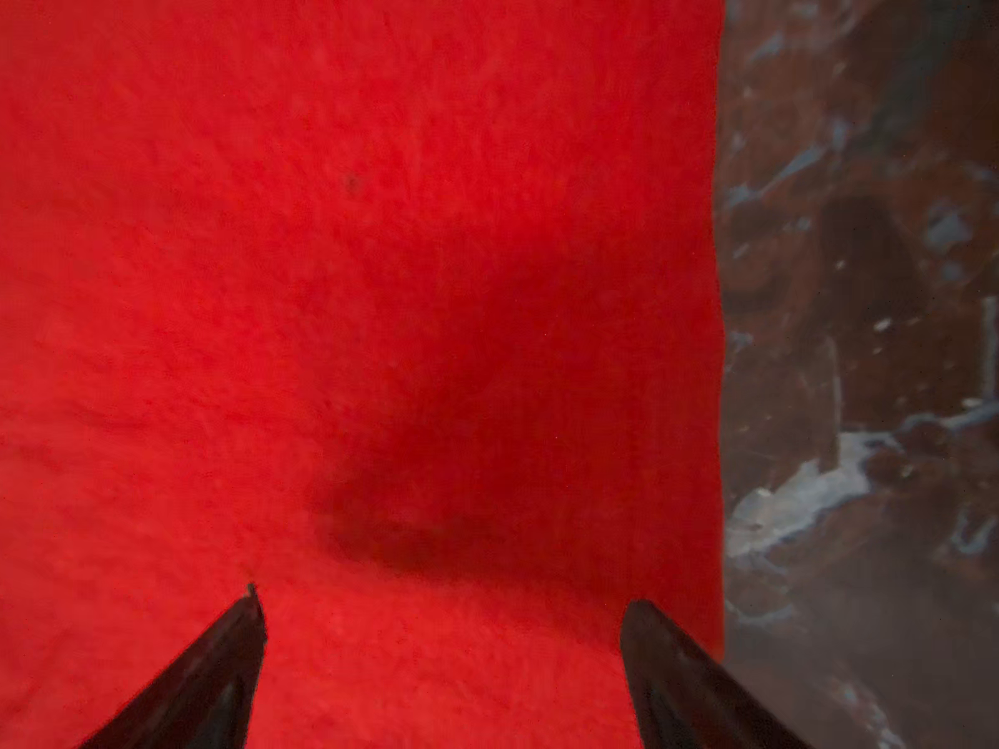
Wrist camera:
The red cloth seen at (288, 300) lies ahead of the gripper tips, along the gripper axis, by 4.5 cm.
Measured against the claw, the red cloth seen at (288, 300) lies left.
